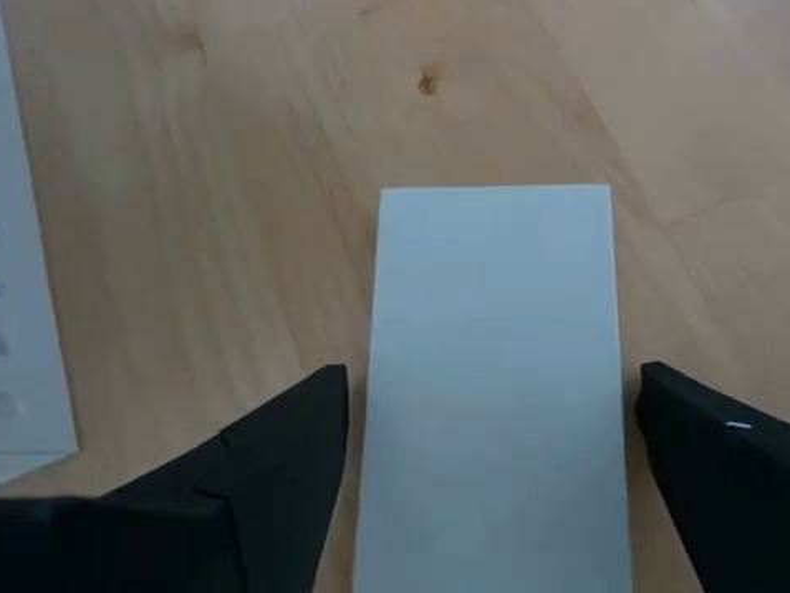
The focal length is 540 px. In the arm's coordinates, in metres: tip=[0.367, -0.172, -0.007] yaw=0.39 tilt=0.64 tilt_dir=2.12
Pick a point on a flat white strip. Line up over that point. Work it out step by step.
Flat white strip: pixel (496, 361)
Spot straight below the gripper: (489, 389)
Offset right in the picture ≈ 0.002 m
Offset up in the picture ≈ 0.005 m
Picture right, in the arm's axes = (cos(yaw), sin(yaw)) = (cos(0.39), sin(0.39)) = (0.925, 0.380)
Picture up, in the arm's axes = (-sin(yaw), cos(yaw)) = (-0.380, 0.925)
Move = offset right × picture right + offset up × picture up = 0.002 × (0.925, 0.380) + 0.005 × (-0.380, 0.925) = (0.000, 0.005) m
Target = tip + move = (0.367, -0.172) + (0.000, 0.005) = (0.367, -0.167) m
Distance to move = √(0.000² + 0.005²) = 0.005 m
Lined up to begin with (within 0.02 m)? 0.005 < 0.02, so yes
